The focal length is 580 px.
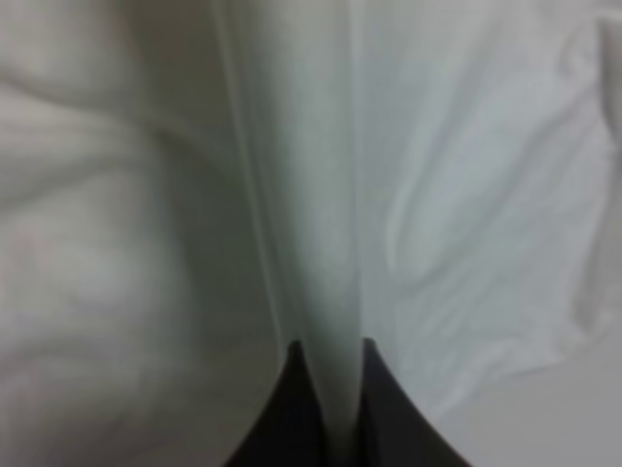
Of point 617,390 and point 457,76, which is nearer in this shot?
point 457,76

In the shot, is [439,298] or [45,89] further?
[439,298]

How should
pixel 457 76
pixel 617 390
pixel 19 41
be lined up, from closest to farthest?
1. pixel 19 41
2. pixel 457 76
3. pixel 617 390

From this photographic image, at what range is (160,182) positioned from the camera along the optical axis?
0.590 ft

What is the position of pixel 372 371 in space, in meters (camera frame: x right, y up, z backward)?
(0.011, -0.023, -0.101)

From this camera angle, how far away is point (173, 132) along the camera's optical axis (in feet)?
0.579

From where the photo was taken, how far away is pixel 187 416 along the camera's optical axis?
208 mm

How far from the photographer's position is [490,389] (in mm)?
262

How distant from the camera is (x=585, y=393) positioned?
0.954 ft

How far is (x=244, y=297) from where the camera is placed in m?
0.203

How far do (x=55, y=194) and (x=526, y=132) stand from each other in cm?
16.8

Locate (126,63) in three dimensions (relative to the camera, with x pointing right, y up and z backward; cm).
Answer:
(-5.1, 4.8, -16.5)

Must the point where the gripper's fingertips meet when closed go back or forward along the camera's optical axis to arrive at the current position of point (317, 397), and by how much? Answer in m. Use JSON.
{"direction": "back", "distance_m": 0.025}

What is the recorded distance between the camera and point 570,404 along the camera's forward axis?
0.948ft

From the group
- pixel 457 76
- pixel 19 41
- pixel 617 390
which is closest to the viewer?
pixel 19 41

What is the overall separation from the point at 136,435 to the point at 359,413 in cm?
13.2

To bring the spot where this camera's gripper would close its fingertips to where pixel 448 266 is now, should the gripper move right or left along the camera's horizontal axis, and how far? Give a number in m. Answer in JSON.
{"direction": "right", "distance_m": 0.051}

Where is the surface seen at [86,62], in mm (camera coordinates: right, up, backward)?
(-61, 47, -161)

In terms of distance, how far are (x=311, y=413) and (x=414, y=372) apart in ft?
0.524

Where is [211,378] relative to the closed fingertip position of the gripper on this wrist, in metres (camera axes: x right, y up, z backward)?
(-0.039, -0.019, -0.087)

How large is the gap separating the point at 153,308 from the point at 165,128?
2.29 inches

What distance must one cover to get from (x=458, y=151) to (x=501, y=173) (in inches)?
0.84

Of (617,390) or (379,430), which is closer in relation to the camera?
(379,430)

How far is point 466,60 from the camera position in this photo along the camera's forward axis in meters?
0.210

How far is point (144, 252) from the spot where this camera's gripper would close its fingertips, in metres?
0.089

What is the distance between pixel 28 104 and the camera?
15.9cm
